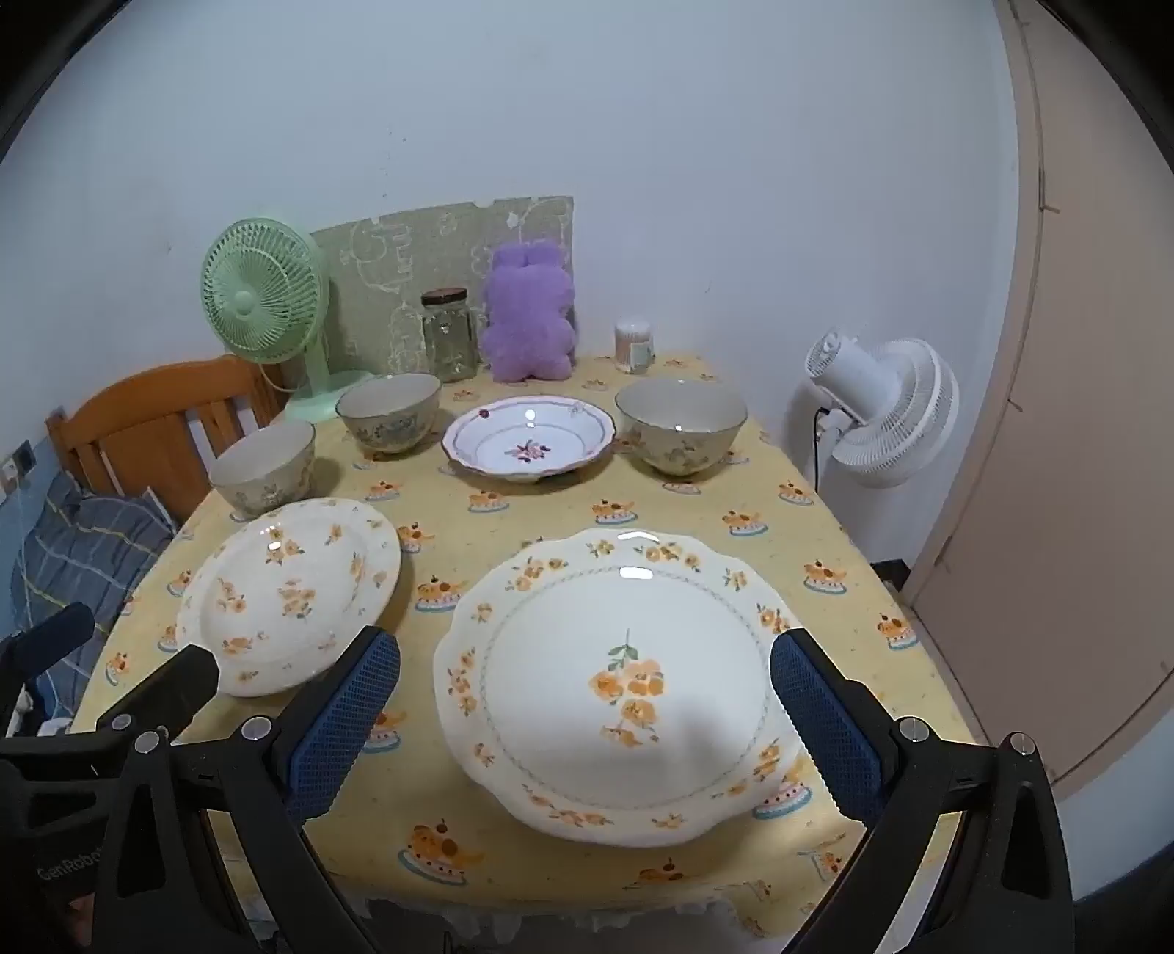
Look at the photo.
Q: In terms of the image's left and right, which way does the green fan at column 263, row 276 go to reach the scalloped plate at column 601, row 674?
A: Right
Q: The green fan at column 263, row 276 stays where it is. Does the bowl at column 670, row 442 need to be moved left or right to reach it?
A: Left
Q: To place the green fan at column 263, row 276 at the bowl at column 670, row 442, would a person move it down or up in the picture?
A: Down
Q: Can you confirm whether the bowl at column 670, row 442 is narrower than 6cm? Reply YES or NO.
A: NO
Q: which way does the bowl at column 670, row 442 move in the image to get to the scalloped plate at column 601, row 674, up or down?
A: Down
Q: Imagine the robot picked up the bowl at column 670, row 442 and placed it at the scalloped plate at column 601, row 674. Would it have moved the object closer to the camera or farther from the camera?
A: Closer
